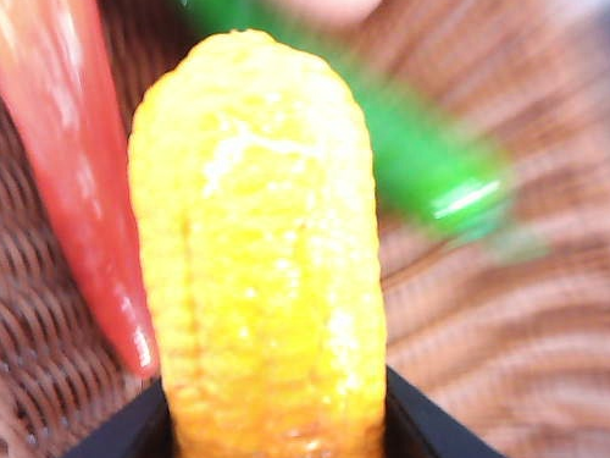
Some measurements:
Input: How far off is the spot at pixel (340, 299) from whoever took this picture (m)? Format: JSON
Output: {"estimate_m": 0.092}
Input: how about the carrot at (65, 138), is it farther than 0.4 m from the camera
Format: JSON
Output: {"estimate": false}
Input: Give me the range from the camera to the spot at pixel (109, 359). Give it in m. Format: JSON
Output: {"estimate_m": 0.193}
